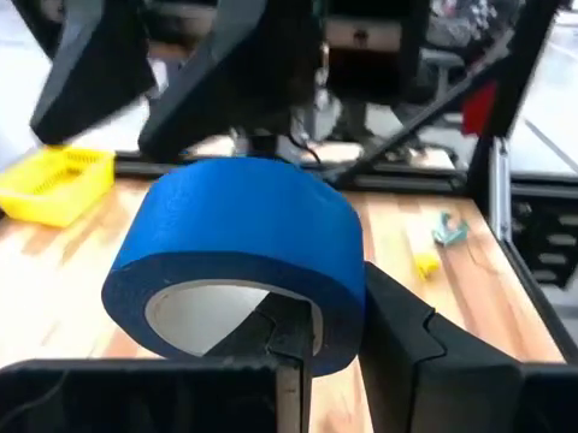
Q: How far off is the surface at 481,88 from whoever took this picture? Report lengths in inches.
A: 21.7 inches.
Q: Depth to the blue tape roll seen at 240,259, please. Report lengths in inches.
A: I'd say 2.7 inches.
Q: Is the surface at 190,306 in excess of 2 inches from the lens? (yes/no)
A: Yes.
